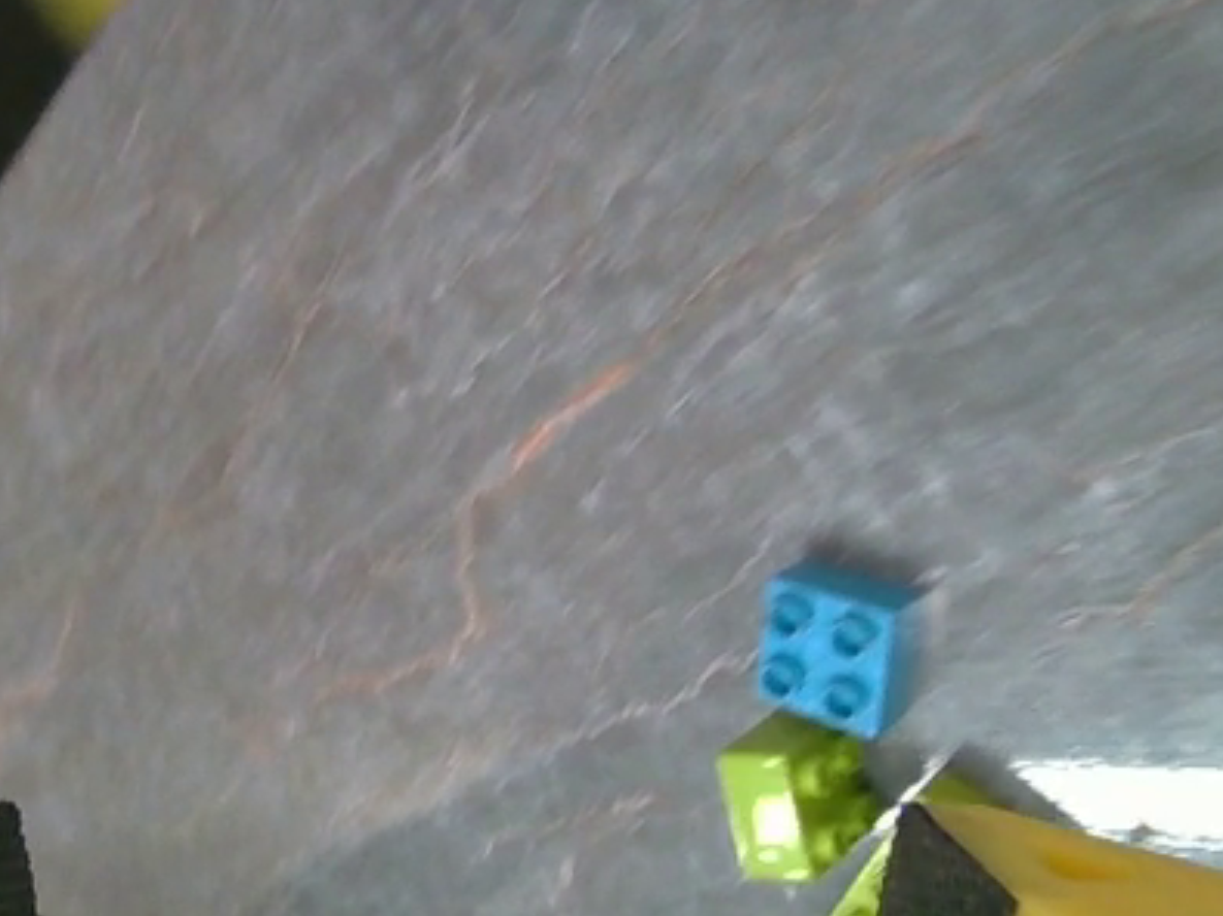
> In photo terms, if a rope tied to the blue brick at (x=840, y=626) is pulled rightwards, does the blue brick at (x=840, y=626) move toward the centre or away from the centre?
Away from the centre
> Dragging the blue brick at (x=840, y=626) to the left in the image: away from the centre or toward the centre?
Toward the centre
